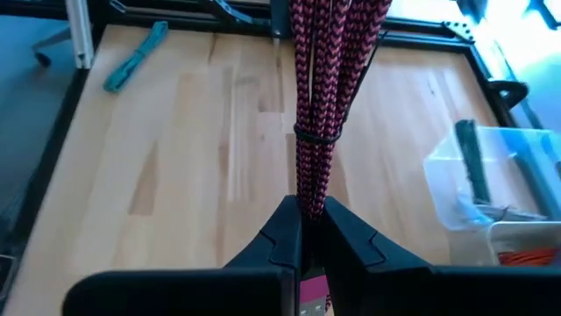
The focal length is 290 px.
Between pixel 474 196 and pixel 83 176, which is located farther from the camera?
pixel 474 196

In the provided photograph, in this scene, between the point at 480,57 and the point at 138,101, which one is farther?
the point at 480,57

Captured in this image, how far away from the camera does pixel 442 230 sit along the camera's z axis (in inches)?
16.46

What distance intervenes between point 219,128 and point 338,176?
0.199m

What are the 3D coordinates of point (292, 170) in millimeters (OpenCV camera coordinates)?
(9, 19, 428)

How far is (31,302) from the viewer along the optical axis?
1.007ft

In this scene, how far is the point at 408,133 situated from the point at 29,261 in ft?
1.839

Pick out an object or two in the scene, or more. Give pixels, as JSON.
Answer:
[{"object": "bundled red-and-black braided cable", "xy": [313, 104]}]

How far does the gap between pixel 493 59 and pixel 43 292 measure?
854 mm

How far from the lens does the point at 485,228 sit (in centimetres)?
34.2

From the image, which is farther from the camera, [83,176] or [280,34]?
[280,34]

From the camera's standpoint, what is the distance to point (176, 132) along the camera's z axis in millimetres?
429

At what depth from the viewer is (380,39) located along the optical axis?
1.889ft

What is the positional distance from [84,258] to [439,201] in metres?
0.481

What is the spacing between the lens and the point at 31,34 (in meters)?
0.472

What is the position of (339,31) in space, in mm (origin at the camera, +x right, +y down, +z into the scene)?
(12, -27, 61)

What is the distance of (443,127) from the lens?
1.678 ft

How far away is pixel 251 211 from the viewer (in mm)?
390
